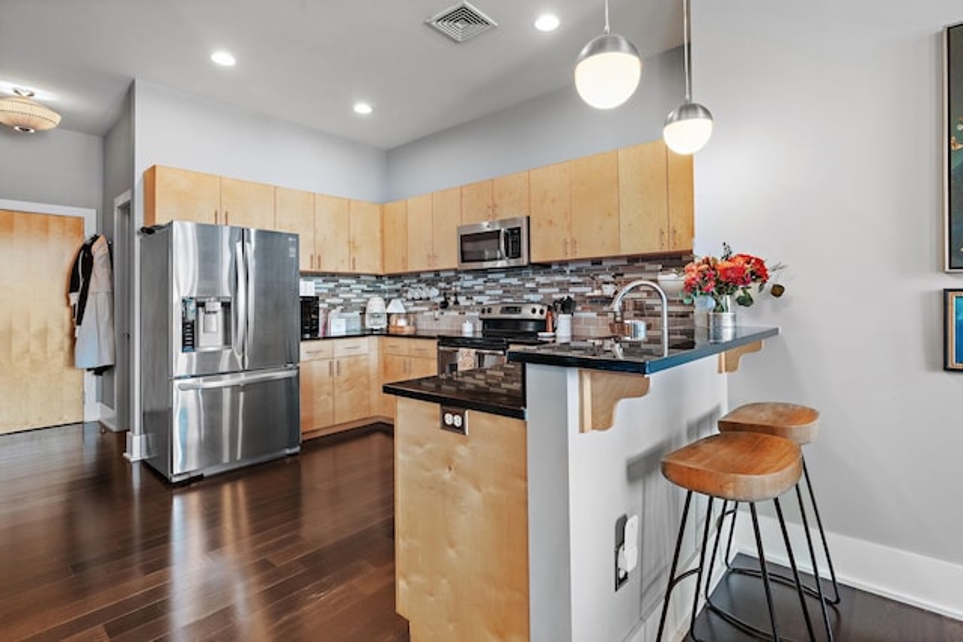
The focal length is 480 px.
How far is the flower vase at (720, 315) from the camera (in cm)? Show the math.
Edges: (722, 295), (722, 341)
True size ~ 20.4 cm
Size in the image = 341 - 295 = 46 px
Depth = focal length * true size / size in the image = 480 * 20.4 / 46 = 212.9 cm
